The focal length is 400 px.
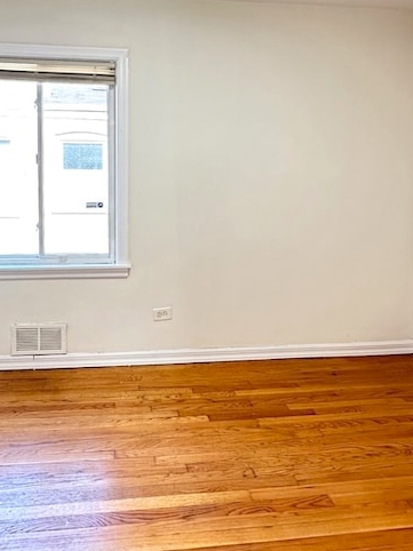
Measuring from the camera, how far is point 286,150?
9.29 ft

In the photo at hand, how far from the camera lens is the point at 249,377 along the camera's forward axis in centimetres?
285

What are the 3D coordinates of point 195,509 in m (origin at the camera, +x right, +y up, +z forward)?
(-0.07, -0.88, 1.72)

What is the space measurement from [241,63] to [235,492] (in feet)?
8.11

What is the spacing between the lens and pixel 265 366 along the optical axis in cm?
304

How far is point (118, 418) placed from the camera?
89.1 inches

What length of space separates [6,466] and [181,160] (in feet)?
6.48

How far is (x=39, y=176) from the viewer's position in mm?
2516

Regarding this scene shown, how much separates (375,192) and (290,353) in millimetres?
1346

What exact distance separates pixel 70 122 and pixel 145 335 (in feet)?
5.16

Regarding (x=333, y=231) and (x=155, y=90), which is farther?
(x=333, y=231)

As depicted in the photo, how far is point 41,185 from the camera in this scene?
2535 millimetres

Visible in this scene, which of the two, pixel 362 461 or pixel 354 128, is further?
pixel 354 128

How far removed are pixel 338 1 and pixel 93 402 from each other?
307 cm

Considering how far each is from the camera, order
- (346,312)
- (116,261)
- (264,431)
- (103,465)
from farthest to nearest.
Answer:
(346,312), (116,261), (264,431), (103,465)

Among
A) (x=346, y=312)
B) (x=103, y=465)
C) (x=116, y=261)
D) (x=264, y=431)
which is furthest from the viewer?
(x=346, y=312)

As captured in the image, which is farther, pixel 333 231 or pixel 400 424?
pixel 333 231

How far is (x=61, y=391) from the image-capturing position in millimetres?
2488

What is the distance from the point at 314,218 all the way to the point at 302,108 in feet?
2.63

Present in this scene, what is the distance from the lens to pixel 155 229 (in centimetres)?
273

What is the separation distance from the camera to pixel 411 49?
9.49ft

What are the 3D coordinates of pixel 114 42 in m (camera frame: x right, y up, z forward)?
(-0.61, 1.55, 2.37)

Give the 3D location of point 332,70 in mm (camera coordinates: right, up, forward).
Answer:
(890, 1485, 2781)
